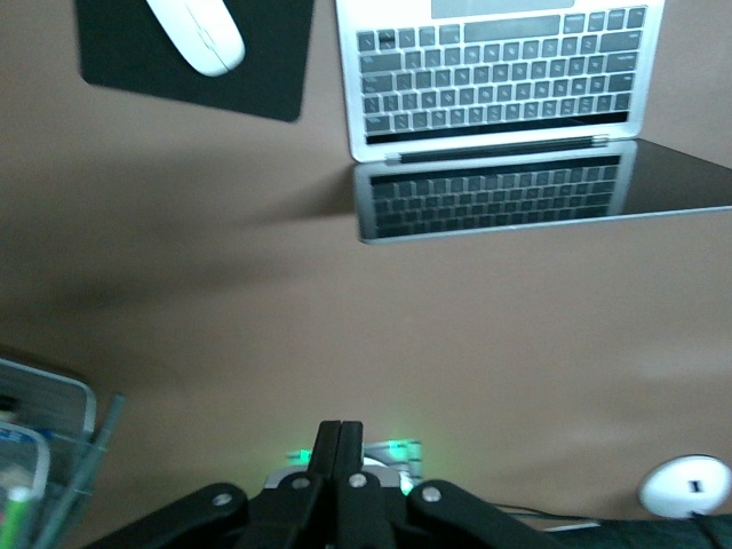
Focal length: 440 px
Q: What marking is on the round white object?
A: It has a small dark mark near its middle.
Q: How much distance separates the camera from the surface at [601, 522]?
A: 763 mm
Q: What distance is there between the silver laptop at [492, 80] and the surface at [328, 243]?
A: 236 mm
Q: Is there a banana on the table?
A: No, there is no banana on the table.
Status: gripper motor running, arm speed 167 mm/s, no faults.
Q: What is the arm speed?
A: 167 mm/s
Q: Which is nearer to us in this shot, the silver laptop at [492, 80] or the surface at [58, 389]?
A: The silver laptop at [492, 80]
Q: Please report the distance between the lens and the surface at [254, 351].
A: 560 mm
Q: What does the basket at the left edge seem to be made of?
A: It seems to be made of wire or mesh metal.
